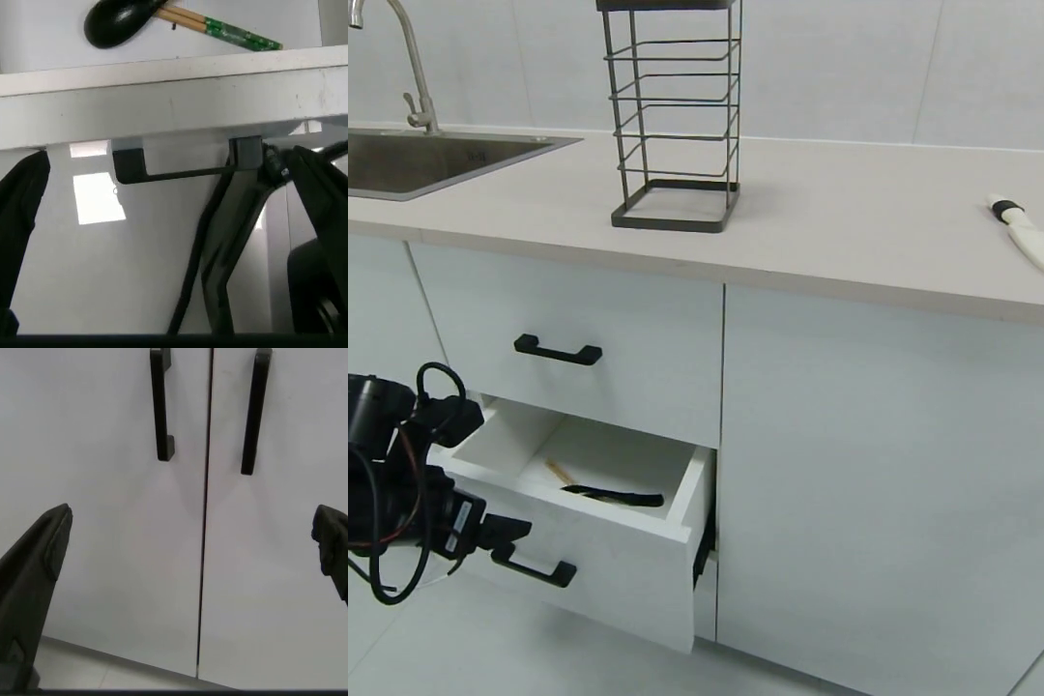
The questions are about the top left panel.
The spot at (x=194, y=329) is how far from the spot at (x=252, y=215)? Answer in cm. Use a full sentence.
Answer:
A straight line from the spot at (x=252, y=215) to the spot at (x=194, y=329) would be 41.3 centimeters long.
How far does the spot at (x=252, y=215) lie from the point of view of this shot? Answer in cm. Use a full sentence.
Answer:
The camera sees the spot at (x=252, y=215) at a depth of 45.9 centimeters.
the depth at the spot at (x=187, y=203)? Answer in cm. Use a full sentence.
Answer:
Looking through the camera, the spot at (x=187, y=203) is about 66.5 centimeters away.
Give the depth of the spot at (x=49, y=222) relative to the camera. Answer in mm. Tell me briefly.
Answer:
The spot at (x=49, y=222) sits 612 millimeters from the camera.
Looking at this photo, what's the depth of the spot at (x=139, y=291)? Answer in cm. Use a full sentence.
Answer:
Seen from the camera, the spot at (x=139, y=291) lies at a depth of 70.2 centimeters.
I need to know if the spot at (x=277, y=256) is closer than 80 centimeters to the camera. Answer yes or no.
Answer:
yes
